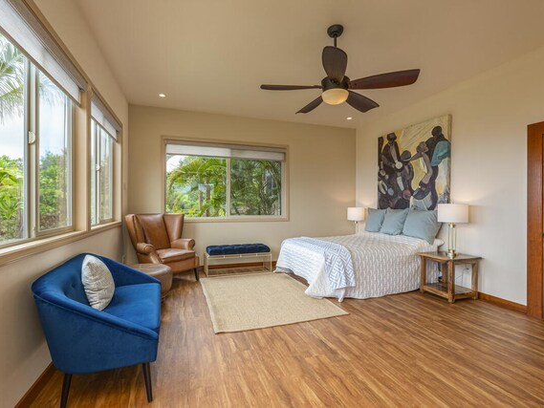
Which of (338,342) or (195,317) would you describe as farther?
(195,317)

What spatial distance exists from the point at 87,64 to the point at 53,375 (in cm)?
259

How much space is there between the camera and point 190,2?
2325 mm

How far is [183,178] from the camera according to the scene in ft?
16.6

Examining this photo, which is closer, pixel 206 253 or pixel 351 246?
pixel 351 246

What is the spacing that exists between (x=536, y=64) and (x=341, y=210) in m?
3.66

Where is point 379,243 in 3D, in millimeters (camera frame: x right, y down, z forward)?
(1564, 574, 4112)

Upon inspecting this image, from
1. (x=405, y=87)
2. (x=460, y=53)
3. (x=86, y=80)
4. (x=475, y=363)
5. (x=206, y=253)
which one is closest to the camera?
(x=475, y=363)

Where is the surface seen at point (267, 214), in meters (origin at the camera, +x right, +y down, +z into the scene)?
(-0.10, 0.21, 5.61)

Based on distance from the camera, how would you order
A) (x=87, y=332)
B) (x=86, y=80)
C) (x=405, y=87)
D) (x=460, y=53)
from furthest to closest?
(x=405, y=87) > (x=460, y=53) > (x=86, y=80) > (x=87, y=332)

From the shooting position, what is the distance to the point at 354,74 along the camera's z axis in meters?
3.52

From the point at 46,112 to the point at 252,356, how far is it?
2443mm

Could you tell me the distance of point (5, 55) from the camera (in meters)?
1.60

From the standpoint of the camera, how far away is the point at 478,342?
7.92 feet

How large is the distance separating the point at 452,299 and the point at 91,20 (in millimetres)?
4785

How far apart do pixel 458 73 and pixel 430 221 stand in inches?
77.3

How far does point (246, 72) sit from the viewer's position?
3.50 metres

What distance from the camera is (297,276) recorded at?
4.61 meters

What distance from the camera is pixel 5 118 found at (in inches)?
63.1

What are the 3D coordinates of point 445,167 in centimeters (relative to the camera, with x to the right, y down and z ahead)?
(248, -52, 403)

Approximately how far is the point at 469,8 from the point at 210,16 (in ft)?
7.24

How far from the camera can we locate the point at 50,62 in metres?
2.04
